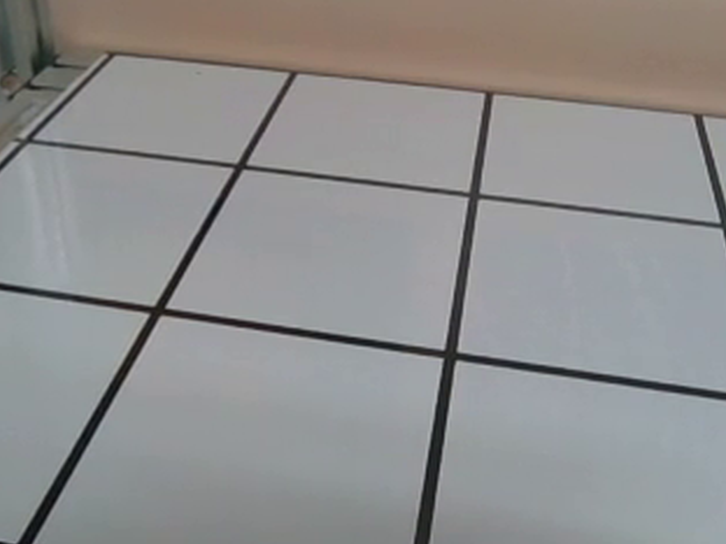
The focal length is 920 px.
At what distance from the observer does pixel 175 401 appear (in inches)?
10.97

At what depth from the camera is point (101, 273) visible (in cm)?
32.8

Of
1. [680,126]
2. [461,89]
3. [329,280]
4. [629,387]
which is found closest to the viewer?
[629,387]

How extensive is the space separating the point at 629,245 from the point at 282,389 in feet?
0.50

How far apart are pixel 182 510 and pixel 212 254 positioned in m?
0.12

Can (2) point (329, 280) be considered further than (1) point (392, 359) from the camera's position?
Yes

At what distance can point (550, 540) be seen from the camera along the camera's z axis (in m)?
0.24

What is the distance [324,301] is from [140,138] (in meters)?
0.14

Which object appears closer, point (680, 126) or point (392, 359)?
point (392, 359)

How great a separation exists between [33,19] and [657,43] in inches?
13.30

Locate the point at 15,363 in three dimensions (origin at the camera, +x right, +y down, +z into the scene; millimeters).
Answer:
(-111, 29, 289)

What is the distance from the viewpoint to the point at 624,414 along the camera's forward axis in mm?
282

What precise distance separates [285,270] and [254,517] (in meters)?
0.11

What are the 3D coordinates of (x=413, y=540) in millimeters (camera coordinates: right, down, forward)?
(13, 70, 242)

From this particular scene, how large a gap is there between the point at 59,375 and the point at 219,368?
0.05 m

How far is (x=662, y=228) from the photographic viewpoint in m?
0.37

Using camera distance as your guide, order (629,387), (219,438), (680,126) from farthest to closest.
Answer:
(680,126) > (629,387) > (219,438)

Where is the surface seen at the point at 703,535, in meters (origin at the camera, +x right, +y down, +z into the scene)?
(0.089, 0.069, 0.247)

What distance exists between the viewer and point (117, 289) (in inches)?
12.64

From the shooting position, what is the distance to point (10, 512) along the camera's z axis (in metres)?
0.24

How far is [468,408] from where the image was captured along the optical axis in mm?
281

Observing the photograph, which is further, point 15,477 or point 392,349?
point 392,349

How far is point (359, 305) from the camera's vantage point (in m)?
0.32
